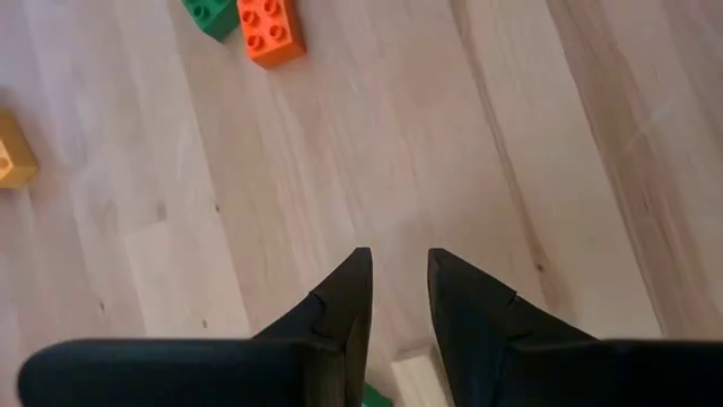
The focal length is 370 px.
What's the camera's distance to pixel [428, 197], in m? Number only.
0.215
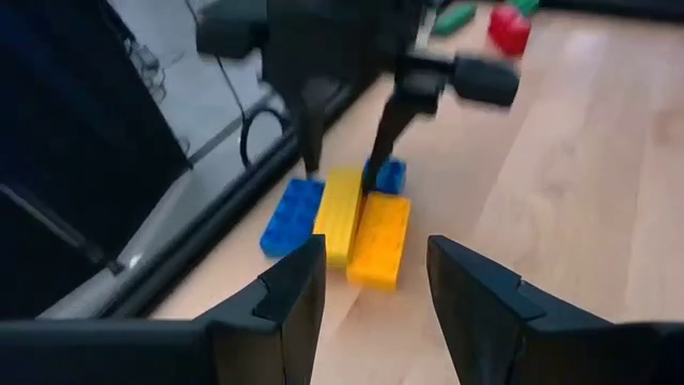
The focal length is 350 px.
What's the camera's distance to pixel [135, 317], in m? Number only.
0.219
